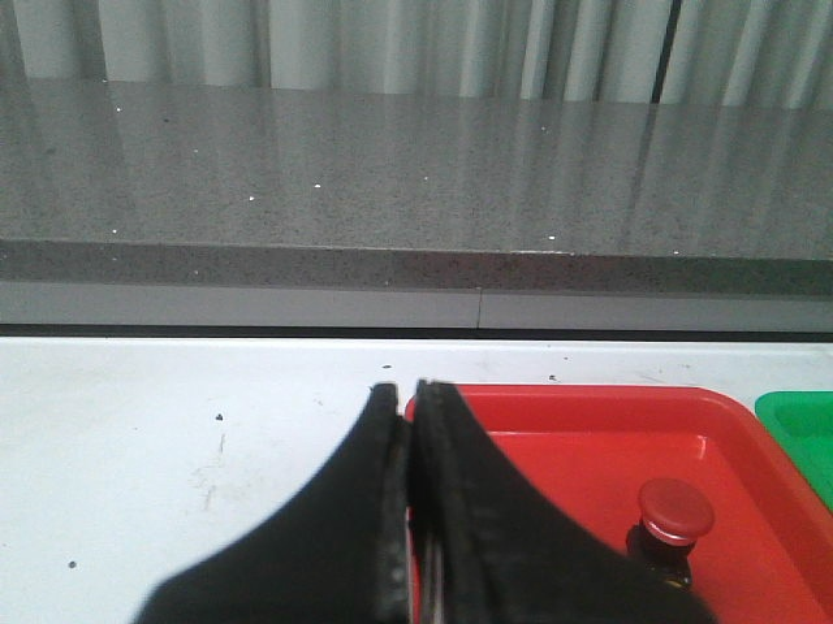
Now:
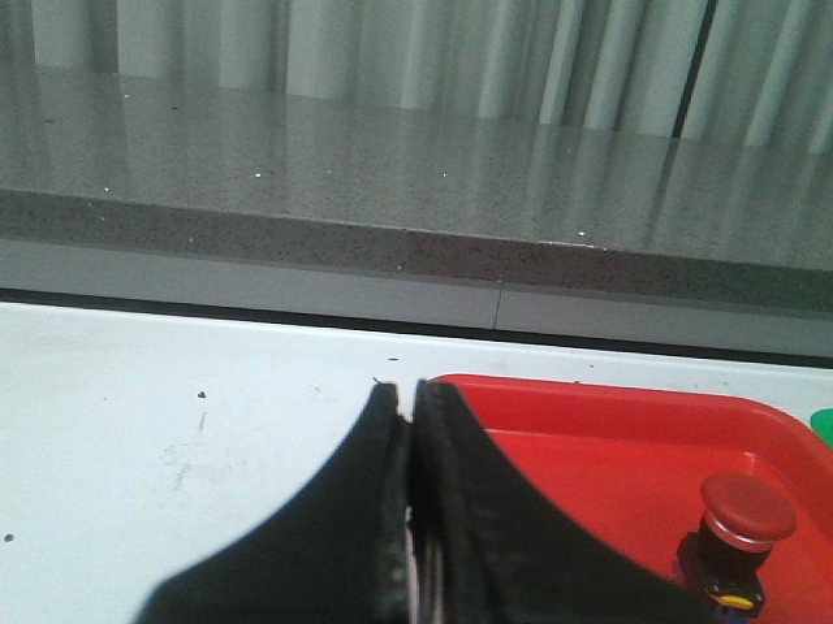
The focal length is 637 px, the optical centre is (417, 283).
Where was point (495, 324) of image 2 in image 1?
[478, 323]
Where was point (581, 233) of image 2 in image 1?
[551, 237]
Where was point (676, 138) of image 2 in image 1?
[655, 104]
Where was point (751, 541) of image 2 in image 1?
[677, 537]
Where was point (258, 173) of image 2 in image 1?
[251, 196]
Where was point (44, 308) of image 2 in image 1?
[70, 341]
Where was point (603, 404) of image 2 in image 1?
[571, 403]
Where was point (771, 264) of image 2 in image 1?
[725, 256]
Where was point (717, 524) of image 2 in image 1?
[651, 524]
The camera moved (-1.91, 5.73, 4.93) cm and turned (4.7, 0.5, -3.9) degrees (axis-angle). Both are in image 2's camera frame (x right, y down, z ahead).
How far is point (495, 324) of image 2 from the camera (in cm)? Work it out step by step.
Same point in image 1: (478, 323)
Lens distortion: small
With the camera's turn undone = (478, 323) rotated by (-4.7, -0.5, 3.9) degrees = (468, 380)
Shift in y = 380 − 324 = 56 px
Pixels from centre = 380 − 283 = 97 px
Depth = (focal length × move down − pixels from centre × move ahead) / shift = (637 × 5.73 − 97 × 4.93) / 56 = (3650.01 − 478.21) / 56 = 3171.8 / 56 = 56.6 cm
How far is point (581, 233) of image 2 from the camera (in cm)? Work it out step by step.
Same point in image 1: (551, 237)
Lens distortion: small
With the camera's turn undone = (551, 237) rotated by (-4.7, -0.5, 3.9) degrees = (546, 298)
Shift in y = 298 − 233 = 65 px
Pixels from centre = 298 − 283 = 15 px
Depth = (focal length × move down − pixels from centre × move ahead) / shift = (637 × 5.73 − 15 × 4.93) / 65 = (3650.01 − 73.95) / 65 = 3576.06 / 65 = 55.0 cm
